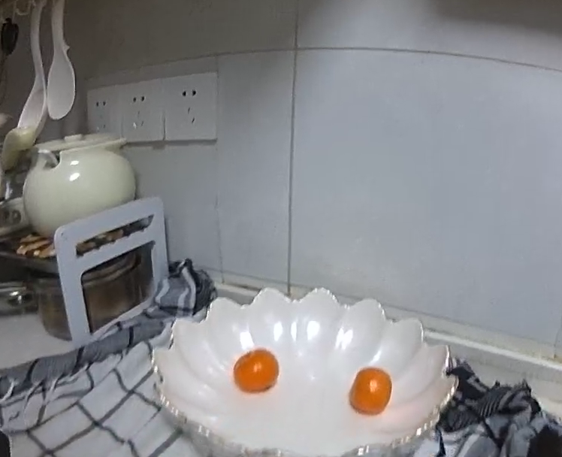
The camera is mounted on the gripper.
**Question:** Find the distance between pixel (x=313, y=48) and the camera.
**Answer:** 51.0 cm

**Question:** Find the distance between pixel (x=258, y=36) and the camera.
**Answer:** 53.6 cm

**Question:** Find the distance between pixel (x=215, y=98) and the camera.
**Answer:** 58.0 cm

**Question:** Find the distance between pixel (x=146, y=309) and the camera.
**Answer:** 59.9 cm

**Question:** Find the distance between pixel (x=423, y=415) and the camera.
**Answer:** 37.2 cm

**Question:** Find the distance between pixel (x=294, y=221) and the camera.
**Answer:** 57.2 cm

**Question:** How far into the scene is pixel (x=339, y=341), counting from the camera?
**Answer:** 51.3 cm

